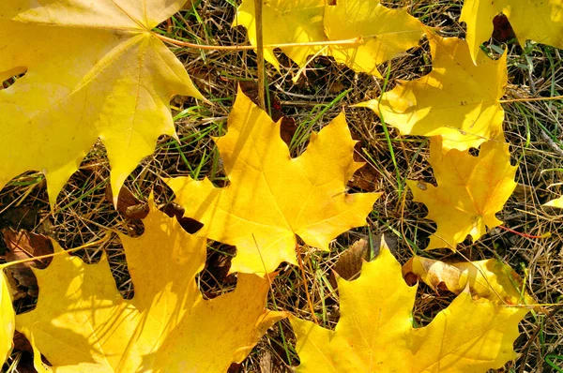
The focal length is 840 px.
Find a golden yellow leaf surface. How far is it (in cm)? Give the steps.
Position in the image: (276, 191)
Edges: (180, 204), (377, 193)
Apparent size = √((377 - 180)² + (204 - 193)²) = 197 px
Physical size ≈ 10.1 cm
Depth = focal length · physical size / apparent size = 840 · 10.1 / 197 = 43.1 cm
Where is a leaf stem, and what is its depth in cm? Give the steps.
Position in the image: (253, 47)
Edges: (158, 37), (362, 43)
Apparent size = √((362 - 158)² + (43 - 37)²) = 204 px
Physical size ≈ 11.1 cm
Depth = focal length · physical size / apparent size = 840 · 11.1 / 204 = 45.7 cm
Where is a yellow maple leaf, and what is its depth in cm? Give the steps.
Position in the image: (151, 314)
Edges: (16, 318), (284, 314)
Apparent size = √((284 - 16)² + (318 - 314)²) = 268 px
Physical size ≈ 13.9 cm
Depth = focal length · physical size / apparent size = 840 · 13.9 / 268 = 43.6 cm
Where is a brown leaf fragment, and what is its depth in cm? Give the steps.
Position in the image: (472, 277)
Edges: (403, 265), (535, 301)
Apparent size = √((535 - 403)² + (301 - 265)²) = 137 px
Physical size ≈ 7.7 cm
Depth = focal length · physical size / apparent size = 840 · 7.7 / 137 = 47.2 cm
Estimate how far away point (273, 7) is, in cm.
45.8
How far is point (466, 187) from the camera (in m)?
0.456
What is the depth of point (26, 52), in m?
0.410
